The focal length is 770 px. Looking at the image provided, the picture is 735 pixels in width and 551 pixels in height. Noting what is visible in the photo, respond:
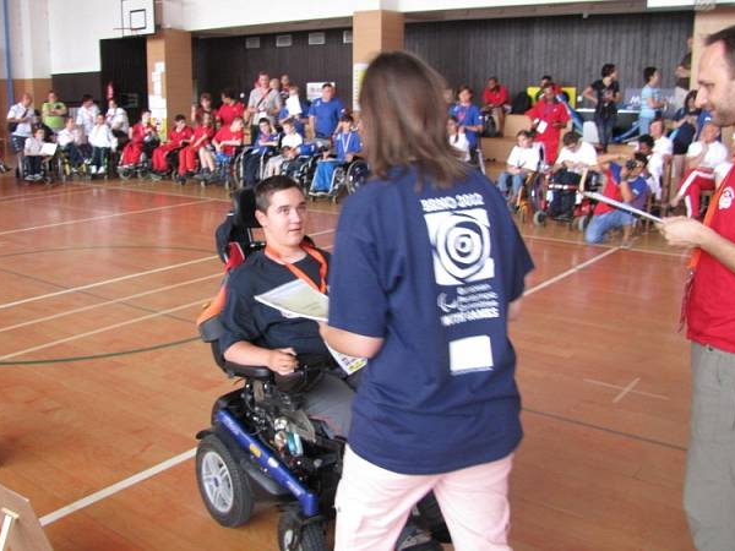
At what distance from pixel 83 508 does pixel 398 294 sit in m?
2.03

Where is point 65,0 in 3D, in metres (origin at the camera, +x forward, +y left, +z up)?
(19.27, 7.71, 7.02)

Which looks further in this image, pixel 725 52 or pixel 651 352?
pixel 651 352

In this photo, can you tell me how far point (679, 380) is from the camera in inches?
171

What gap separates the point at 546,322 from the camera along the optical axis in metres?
5.38

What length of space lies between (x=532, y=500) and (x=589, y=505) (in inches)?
8.4

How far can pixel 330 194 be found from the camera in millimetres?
11307

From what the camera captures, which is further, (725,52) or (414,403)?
(725,52)

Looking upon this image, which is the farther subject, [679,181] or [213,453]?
[679,181]

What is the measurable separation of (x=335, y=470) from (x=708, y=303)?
3.91ft

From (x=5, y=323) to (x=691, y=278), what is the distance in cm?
461

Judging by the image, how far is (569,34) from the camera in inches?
548

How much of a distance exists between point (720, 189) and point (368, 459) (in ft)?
3.97

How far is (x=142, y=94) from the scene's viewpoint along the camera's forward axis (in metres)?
17.6

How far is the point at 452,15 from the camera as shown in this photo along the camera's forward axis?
13468 millimetres

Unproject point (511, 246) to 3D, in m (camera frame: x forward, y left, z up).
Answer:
(1.59, -0.29, 0.06)

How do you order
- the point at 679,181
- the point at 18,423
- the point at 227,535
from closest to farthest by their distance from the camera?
the point at 227,535, the point at 18,423, the point at 679,181

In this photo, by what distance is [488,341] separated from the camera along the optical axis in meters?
1.54

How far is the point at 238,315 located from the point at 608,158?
7.93 meters

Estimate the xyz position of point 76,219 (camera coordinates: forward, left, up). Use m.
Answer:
(9.56, 3.68, 0.71)

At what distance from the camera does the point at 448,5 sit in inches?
503

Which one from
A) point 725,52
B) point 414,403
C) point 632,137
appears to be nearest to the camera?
point 414,403

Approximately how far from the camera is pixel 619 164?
30.9 ft
